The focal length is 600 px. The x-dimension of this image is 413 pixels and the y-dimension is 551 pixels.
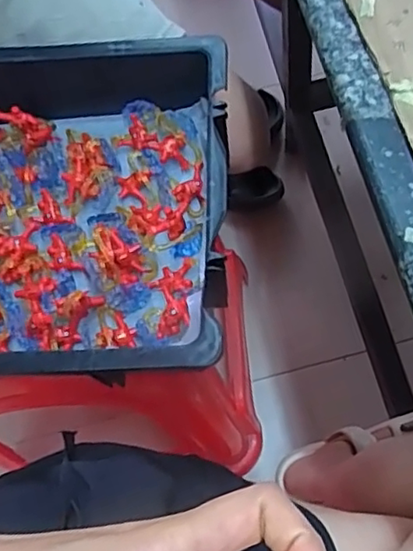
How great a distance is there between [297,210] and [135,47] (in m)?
0.60

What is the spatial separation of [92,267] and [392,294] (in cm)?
65.2

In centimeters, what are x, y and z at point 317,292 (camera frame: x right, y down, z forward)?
(20.3, 3.1, 106.8)

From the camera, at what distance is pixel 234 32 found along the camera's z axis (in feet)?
3.62

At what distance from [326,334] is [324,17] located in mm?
732

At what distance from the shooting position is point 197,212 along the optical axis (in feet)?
1.89

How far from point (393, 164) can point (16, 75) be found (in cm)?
42.5

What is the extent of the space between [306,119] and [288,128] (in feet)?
0.13

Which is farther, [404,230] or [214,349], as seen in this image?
[214,349]

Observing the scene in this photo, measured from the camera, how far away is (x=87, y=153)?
0.61m

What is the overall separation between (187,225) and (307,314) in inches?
20.98

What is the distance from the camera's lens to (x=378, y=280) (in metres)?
1.05

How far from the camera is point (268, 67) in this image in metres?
1.21

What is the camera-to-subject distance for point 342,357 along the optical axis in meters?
1.00

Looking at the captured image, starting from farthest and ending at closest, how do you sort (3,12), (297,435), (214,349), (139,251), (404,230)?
(297,435), (3,12), (139,251), (214,349), (404,230)

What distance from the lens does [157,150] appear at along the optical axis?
592 millimetres

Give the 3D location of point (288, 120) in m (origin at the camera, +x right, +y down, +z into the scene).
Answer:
(0.155, -0.287, 1.109)

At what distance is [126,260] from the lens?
546 mm

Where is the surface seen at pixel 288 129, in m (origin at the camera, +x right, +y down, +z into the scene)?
(0.157, -0.273, 1.124)

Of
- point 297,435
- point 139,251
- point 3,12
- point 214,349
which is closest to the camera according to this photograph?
point 214,349

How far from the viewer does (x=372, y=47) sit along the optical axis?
0.33m

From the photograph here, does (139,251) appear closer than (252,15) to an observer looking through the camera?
Yes

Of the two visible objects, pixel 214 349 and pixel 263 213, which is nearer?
pixel 214 349
